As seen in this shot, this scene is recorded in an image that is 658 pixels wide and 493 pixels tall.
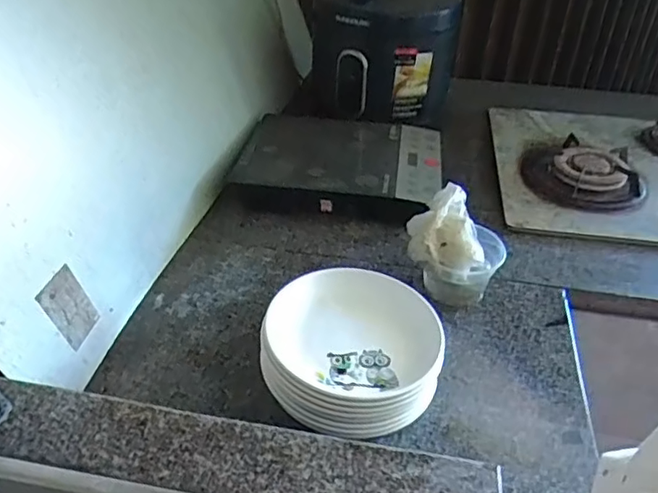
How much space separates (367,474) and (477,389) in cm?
26.3

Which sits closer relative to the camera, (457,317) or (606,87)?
(457,317)

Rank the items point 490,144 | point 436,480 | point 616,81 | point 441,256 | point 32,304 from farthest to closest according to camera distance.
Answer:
point 616,81
point 490,144
point 441,256
point 32,304
point 436,480

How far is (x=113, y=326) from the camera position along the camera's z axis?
74.4 cm

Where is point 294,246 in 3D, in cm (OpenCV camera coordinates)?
(-5.6, 0.1, 91.3)

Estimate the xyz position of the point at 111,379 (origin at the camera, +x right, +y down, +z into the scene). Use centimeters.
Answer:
(-26.9, 16.5, 69.7)

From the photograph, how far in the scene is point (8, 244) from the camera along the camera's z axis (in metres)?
0.606

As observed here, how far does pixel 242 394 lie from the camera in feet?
2.229

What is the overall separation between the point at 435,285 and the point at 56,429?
20.56 inches

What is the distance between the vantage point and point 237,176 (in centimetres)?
95.9

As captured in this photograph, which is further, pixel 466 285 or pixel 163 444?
pixel 466 285

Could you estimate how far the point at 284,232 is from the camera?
0.954 meters

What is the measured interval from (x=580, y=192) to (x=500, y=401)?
0.500m

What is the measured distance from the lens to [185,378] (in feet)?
2.299

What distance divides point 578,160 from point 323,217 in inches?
19.57

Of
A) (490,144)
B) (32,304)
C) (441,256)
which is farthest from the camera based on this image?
(490,144)

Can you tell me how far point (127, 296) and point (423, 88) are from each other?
73.3 centimetres

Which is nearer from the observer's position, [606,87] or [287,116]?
[287,116]

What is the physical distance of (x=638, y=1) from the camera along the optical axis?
111.8cm

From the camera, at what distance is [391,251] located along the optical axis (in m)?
0.916

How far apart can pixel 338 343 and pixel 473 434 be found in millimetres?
187

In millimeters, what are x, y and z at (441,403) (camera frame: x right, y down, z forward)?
(135, 188, 675)

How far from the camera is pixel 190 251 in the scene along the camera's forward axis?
91.1 centimetres
